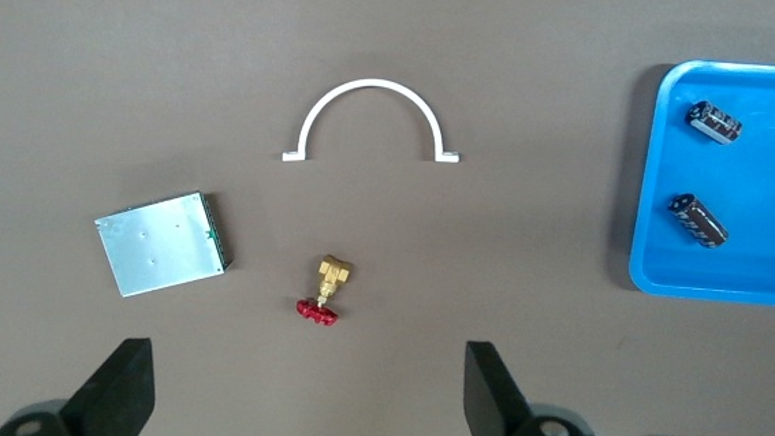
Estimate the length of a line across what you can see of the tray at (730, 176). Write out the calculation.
True size: about 26.5 cm
Edge pixels: (701, 62), (701, 298)
Apparent size = 298 - 62 = 236 px
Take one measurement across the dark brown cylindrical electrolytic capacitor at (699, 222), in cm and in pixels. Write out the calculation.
True size: about 6.8 cm
Edge pixels: (676, 196), (719, 244)
Apparent size = sqrt((719 - 676)^2 + (244 - 196)^2) = 64 px
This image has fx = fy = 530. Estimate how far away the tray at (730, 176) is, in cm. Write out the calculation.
Distance = focal length * true size / apparent size = 530 * 26.5 / 236 = 59.5 cm
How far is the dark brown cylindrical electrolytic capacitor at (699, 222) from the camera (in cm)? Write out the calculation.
Distance = focal length * true size / apparent size = 530 * 6.8 / 64 = 56.3 cm
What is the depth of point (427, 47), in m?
0.595
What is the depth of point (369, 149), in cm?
61.8
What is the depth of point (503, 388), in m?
0.122
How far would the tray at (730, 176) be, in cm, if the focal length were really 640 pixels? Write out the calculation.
Distance = focal length * true size / apparent size = 640 * 26.5 / 236 = 71.9 cm
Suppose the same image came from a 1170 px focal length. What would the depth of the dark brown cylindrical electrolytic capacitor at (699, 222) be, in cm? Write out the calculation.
Distance = focal length * true size / apparent size = 1170 * 6.8 / 64 = 124.3 cm
